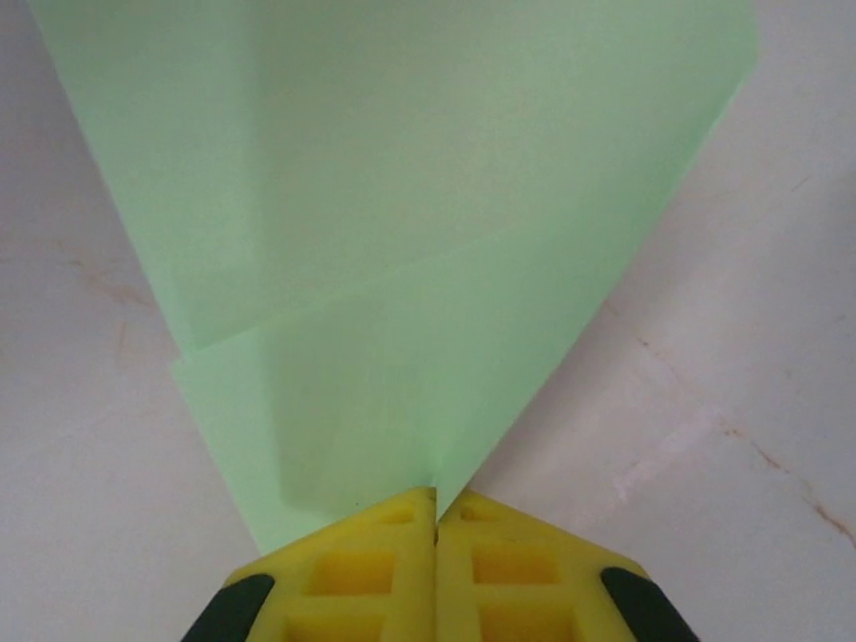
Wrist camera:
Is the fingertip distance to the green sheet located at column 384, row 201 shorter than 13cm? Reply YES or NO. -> YES
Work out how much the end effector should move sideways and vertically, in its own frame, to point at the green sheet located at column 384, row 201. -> 1.0cm to the left, then 5.0cm up
